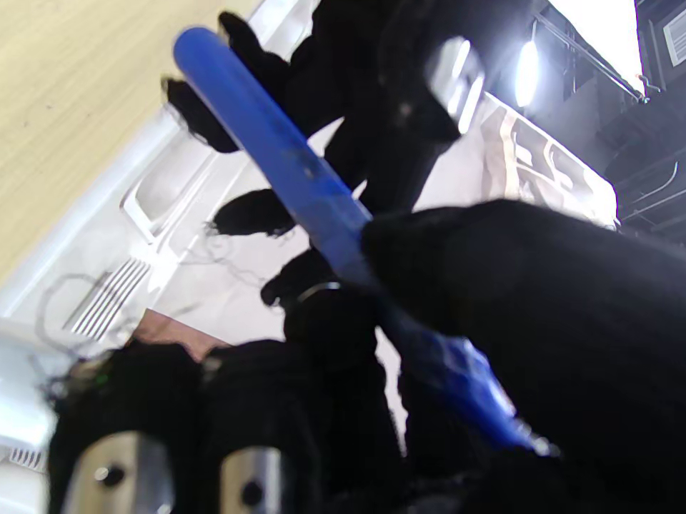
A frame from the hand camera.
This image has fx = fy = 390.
Prompt: how far is pixel (451,189) from pixel (241,401) in real life
Response: about 800 mm

Prompt: Who's farther from the camera here, pixel (196,425) or pixel (267,121)?
Response: pixel (267,121)

Prompt: How far away from the viewer does pixel (107,316) sit?
Response: about 473 mm

Prompt: how far pixel (274,21) from pixel (196,425)
Response: about 1002 mm

Prompt: What is the direct line distance between pixel (267,121) and pixel (667,143)?
Response: about 3788 mm

Prompt: Looking at this photo, what's the depth of pixel (274,21)?
Response: about 893 mm

Prompt: Estimate depth: pixel (241,401).
Response: about 73 mm

